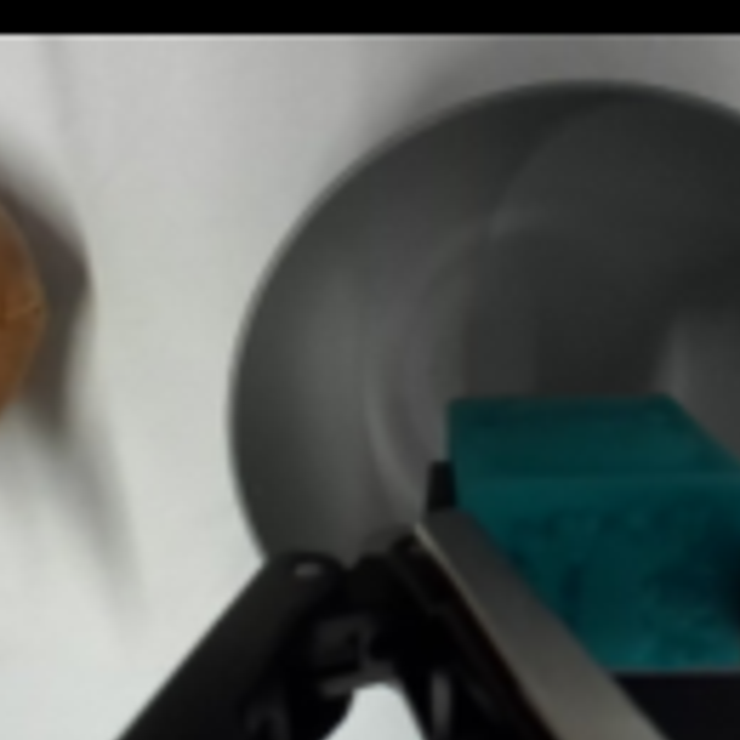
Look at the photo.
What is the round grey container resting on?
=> The round grey container is resting on a white surface.
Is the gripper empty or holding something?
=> Holding something
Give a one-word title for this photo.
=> Robotics
is the grey bowl at [372, 327] more distant from the lens than the blue cube at [611, 532]
=> yes
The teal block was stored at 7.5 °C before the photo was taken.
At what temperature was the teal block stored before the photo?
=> The teal block was stored at 7.5 °C.
